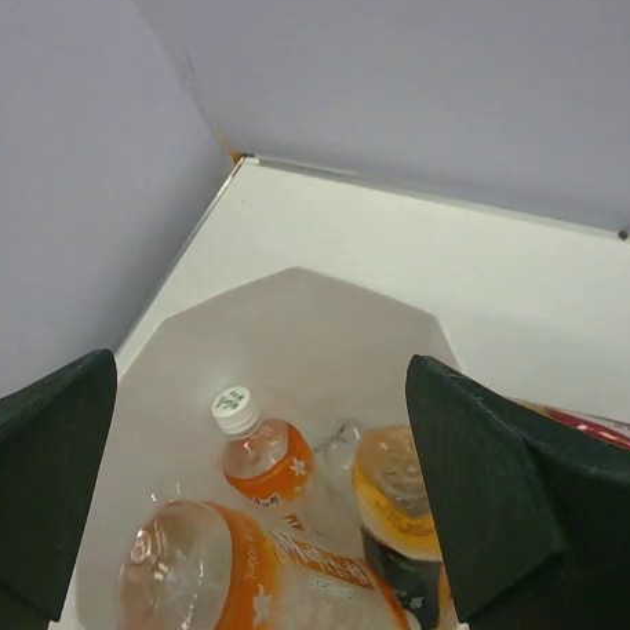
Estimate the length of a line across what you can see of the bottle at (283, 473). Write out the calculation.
True span ≈ 5.3 cm
Endpoints: (259, 504), (307, 443)
Span in pixels = √((307 - 259)² + (504 - 443)²) = 78 px
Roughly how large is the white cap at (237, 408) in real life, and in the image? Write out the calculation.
True span ≈ 3.0 cm
Endpoints: (216, 421), (253, 399)
Span in pixels = √((253 - 216)² + (421 - 399)²) = 43 px
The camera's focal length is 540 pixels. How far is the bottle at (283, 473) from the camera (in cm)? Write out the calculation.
Distance = focal length · true span / span in pixels = 540 · 5.3 / 78 = 36.7 cm
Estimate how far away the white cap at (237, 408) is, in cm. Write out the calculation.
Distance = focal length · true span / span in pixels = 540 · 3.0 / 43 = 37.7 cm
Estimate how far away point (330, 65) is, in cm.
56.8
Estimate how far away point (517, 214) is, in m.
0.600
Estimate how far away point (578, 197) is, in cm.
54.8
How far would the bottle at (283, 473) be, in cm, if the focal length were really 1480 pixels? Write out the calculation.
Distance = focal length · true span / span in pixels = 1480 · 5.3 / 78 = 100.6 cm
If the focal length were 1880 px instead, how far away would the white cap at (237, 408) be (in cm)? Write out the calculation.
Distance = focal length · true span / span in pixels = 1880 · 3.0 / 43 = 131.2 cm
